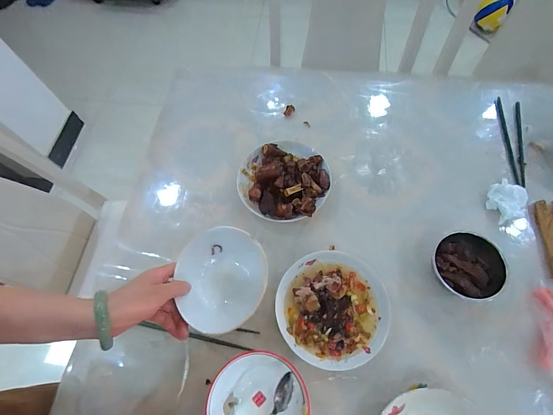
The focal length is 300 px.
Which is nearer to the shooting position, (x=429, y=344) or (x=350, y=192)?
(x=429, y=344)

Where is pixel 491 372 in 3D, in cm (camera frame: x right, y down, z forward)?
(30.5, 23.3, 42.5)

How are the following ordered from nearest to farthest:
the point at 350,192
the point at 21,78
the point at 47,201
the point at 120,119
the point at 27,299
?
the point at 27,299 < the point at 350,192 < the point at 47,201 < the point at 21,78 < the point at 120,119

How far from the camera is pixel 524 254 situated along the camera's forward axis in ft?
1.586

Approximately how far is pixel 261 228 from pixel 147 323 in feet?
0.766

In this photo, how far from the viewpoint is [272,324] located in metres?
0.462

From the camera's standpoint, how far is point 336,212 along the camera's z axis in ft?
1.783

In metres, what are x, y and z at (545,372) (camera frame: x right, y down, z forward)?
(0.368, 0.225, 0.411)

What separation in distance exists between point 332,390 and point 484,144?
0.532 meters

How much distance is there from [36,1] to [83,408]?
271.0 cm

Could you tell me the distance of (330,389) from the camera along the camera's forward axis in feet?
1.410

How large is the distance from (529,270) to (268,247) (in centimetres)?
41.7

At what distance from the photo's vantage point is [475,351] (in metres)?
0.442

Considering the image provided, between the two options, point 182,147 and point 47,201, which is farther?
point 47,201

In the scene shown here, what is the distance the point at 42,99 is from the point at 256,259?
155.3cm

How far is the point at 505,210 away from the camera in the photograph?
1.680 feet

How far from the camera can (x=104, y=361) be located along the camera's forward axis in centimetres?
45.1

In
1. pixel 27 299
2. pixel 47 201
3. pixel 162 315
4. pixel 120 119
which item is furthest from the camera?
pixel 120 119

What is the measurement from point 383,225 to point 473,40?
0.548 meters

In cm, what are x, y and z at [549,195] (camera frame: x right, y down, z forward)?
(47.7, -2.2, 52.6)

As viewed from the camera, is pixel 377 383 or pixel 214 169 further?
pixel 214 169

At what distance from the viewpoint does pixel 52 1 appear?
1996 millimetres

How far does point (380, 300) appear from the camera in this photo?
18.17 inches
